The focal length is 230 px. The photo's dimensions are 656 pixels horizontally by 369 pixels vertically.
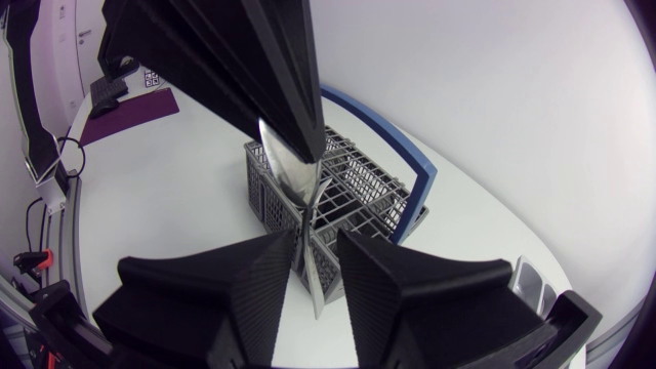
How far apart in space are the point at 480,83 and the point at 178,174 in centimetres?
74.6

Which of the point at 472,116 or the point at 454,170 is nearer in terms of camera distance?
the point at 472,116

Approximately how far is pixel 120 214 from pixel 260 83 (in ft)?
1.354

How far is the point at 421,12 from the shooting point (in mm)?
509

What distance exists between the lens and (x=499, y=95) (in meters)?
0.445

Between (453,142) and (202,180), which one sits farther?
(453,142)

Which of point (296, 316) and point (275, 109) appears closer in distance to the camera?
point (275, 109)

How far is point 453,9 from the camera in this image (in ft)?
1.429

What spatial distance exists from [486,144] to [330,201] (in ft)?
1.763

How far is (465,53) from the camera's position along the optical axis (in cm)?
47.2

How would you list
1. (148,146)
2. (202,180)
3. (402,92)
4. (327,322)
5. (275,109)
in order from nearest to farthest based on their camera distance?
(275,109) < (327,322) < (202,180) < (148,146) < (402,92)

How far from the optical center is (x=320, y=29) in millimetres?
820

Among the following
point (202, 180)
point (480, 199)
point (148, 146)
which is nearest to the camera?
point (202, 180)

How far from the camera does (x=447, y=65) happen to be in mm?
528

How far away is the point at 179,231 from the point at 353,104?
1.016 feet

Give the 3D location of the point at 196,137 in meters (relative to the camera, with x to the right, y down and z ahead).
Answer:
(-0.292, -0.083, 0.498)

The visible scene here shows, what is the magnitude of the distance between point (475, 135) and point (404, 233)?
51.2 centimetres

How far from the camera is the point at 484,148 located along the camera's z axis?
0.531m

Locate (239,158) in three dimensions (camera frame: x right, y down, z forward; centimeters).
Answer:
(-16.6, -3.0, 46.9)

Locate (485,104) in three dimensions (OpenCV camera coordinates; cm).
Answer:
(44.4, -18.3, 48.6)

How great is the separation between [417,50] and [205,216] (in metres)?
0.686

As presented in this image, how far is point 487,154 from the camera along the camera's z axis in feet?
1.734

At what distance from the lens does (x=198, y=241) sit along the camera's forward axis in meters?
0.306
